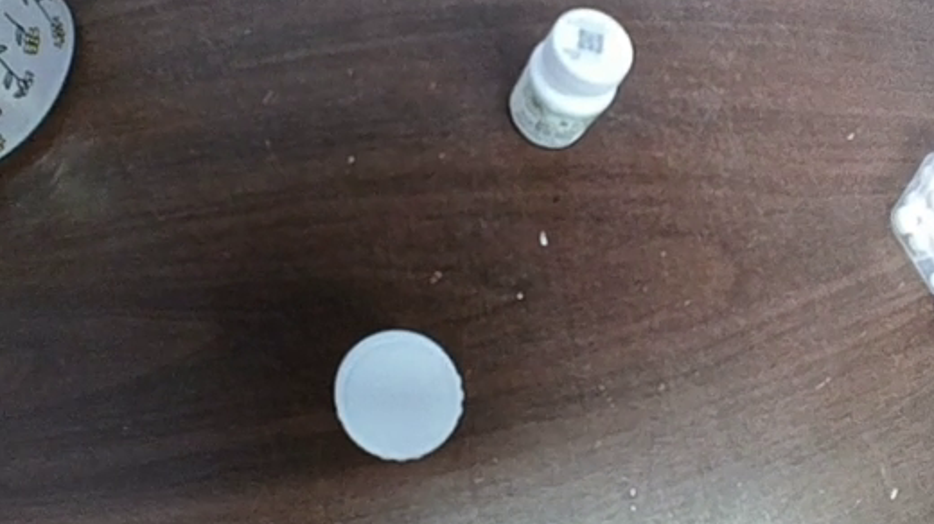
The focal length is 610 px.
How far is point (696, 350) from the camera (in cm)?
20.5
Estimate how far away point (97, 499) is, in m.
0.175
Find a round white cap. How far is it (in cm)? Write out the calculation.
Pixel: (399, 395)
Endpoints: (353, 440), (443, 350)
Apparent span = √((443 - 353)² + (440 - 350)²) = 127 px
Real span ≈ 3.0 cm
Distance from the camera = focal length · real span / apparent span = 610 · 3.0 / 127 = 14.4 cm
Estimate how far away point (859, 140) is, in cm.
23.0
